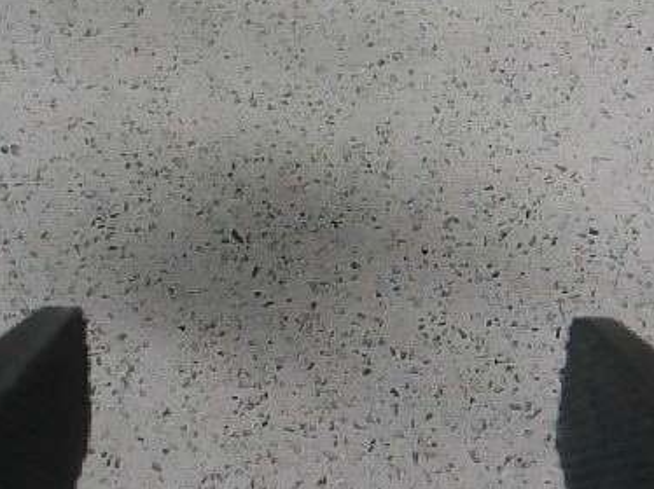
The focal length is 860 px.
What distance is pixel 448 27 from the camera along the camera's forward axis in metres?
0.310

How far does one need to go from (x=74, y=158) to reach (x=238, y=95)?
6.0 centimetres

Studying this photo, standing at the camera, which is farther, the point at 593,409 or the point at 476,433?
the point at 476,433

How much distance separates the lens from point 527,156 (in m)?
0.296

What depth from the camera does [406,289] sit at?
28.1 cm

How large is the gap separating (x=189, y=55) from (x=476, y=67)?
10.3 cm

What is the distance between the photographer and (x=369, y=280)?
0.282 meters

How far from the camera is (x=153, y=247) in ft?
0.932

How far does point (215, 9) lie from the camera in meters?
0.310

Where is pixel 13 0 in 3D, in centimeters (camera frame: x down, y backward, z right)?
(-8.9, -30.9, -11.5)

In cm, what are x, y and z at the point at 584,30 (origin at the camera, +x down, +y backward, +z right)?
(-7.8, -31.0, 9.4)

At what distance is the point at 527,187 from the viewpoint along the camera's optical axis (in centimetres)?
29.2

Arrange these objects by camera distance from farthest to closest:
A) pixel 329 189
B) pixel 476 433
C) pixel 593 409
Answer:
pixel 329 189
pixel 476 433
pixel 593 409

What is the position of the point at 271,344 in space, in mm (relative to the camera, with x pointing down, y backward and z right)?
(31, -276, -17)

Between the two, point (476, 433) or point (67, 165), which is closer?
point (476, 433)

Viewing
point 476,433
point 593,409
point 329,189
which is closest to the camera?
point 593,409

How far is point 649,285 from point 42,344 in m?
0.228

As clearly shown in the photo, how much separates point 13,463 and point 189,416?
0.584 ft

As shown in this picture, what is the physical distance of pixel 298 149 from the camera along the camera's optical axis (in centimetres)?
29.5

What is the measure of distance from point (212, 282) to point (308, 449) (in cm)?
6.0

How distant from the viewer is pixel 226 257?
284mm

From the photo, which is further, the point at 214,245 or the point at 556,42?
the point at 556,42

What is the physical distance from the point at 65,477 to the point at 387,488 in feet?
0.549
